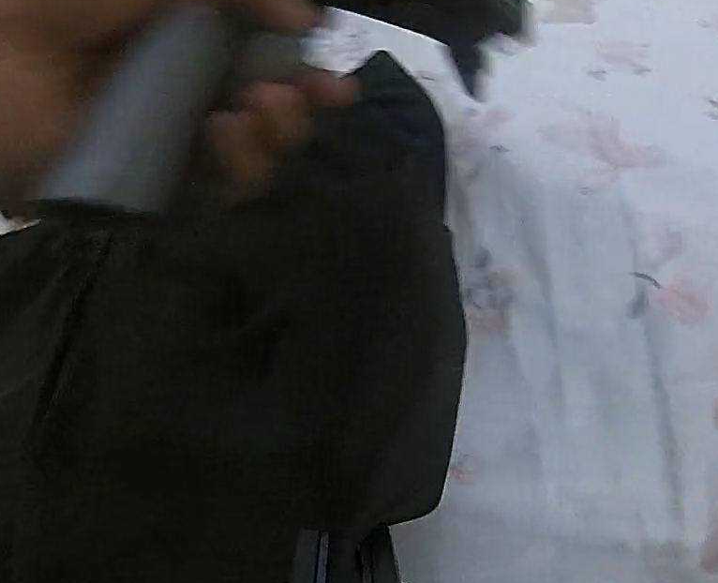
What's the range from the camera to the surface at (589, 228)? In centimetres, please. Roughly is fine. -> 23
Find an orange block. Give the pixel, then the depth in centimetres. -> not visible
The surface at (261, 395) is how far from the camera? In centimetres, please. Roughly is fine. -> 23
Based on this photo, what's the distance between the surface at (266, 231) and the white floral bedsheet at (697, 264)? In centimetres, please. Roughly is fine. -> 21
